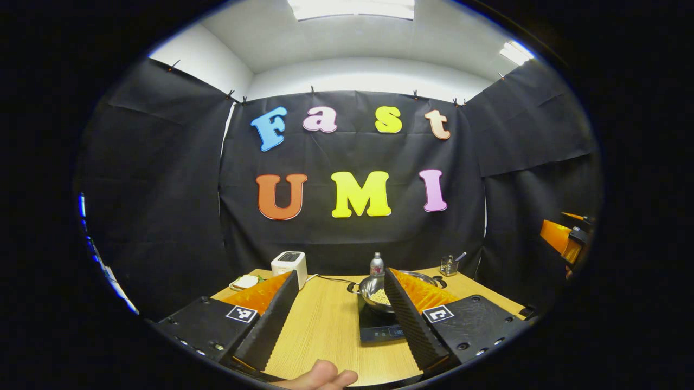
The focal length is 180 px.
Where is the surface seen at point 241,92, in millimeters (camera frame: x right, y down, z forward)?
(-993, -1152, 1134)

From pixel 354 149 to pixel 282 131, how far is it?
0.485 metres

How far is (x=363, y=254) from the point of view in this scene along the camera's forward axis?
92.0 centimetres

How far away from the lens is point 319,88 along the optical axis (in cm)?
118.4

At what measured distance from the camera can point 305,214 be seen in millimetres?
933

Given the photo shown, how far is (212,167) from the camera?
0.819 meters

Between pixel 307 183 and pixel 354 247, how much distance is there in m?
0.484

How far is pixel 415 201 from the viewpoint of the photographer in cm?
95.3

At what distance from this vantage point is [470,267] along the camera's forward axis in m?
0.829

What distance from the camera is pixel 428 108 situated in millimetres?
1034

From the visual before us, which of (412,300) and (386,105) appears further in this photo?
(386,105)

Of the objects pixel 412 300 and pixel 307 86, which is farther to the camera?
pixel 307 86

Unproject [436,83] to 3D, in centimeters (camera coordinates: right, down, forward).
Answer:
(85.5, -122.9, 112.0)

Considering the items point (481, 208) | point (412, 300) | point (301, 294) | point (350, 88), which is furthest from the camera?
point (350, 88)

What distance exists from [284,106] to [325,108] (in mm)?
294

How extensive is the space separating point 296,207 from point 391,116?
35.58 inches

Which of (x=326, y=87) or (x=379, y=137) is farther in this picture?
(x=326, y=87)

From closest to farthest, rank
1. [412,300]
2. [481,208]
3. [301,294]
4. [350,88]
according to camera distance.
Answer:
[412,300] < [301,294] < [481,208] < [350,88]

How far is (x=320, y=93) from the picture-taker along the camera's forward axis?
1023 millimetres

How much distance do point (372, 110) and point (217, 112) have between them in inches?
43.04

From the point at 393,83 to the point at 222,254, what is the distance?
6.432ft

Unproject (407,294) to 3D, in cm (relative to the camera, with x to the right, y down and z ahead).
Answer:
(4.1, 7.2, 9.4)

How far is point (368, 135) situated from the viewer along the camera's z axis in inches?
39.24
